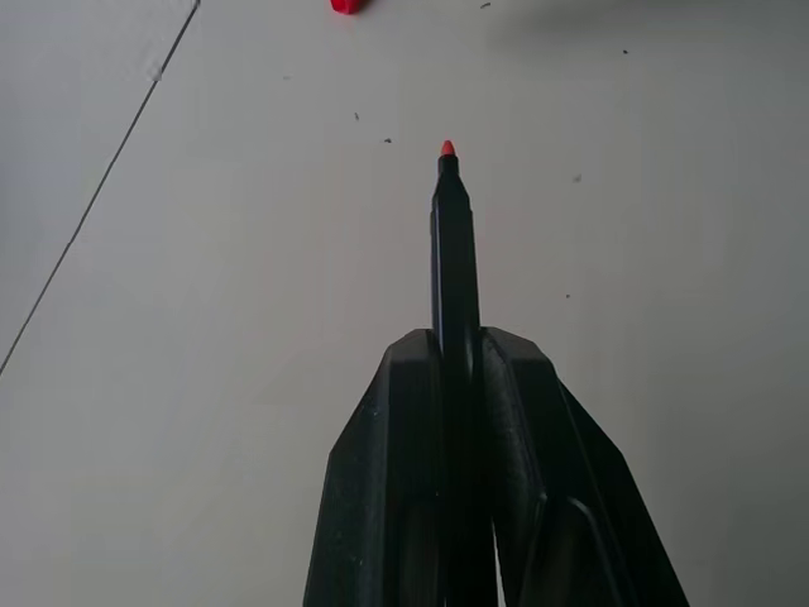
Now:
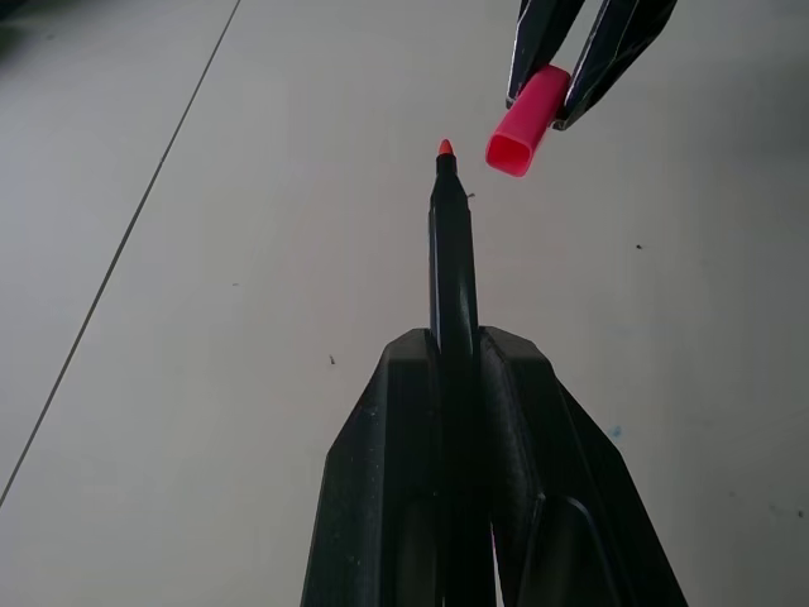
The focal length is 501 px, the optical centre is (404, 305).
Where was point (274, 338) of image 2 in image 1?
[305, 120]
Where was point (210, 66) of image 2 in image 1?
out of view
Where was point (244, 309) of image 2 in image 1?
[283, 99]
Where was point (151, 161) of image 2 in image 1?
out of view
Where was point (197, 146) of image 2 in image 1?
out of view
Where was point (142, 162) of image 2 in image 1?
out of view
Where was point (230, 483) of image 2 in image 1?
[265, 212]
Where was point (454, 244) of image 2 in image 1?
on the gripper
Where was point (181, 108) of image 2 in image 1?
out of view
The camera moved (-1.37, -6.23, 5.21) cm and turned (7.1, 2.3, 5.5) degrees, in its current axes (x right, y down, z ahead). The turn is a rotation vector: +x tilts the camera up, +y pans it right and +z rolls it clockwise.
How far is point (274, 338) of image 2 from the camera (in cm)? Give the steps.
In image 1: (305, 120)
Lens distortion: small
Corrected for the turn = (305, 120) rotated by (-7.1, -2.3, -5.5) degrees = (274, 197)
Shift in y = 197 - 338 = -141 px
Pixels from centre = 197 - 305 = -108 px
Depth = (focal length * move down - pixels from centre * move ahead) / shift = (501 * (-6.23) - (-108) * 5.21) / (-141) = (-3121.23 - (-562.68)) / (-141) = -2558.55 / (-141) = 18.1 cm
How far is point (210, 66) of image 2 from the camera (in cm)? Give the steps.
In image 1: out of view, so can't triangulate
Depth ≈ 27.6 cm
